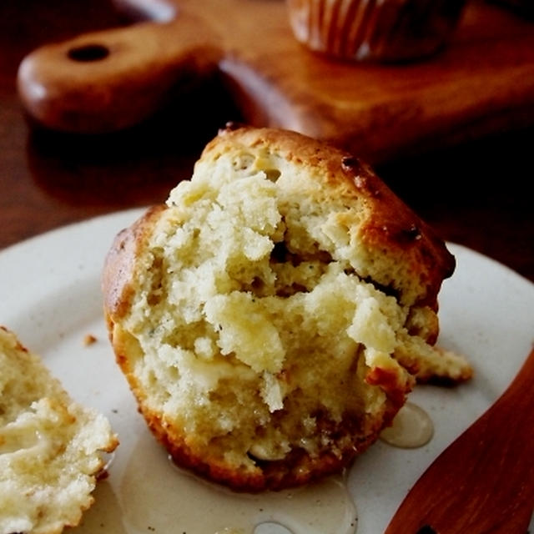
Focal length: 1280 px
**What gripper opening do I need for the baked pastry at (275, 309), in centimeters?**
Around 7.4 centimeters

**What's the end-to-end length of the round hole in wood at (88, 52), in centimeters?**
Around 1.3 centimeters

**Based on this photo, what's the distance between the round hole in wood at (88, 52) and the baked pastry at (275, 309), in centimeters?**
Around 15.5 centimeters

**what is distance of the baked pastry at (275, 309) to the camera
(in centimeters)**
Around 27.0 centimeters

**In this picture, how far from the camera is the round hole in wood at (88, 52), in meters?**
Around 0.393 meters

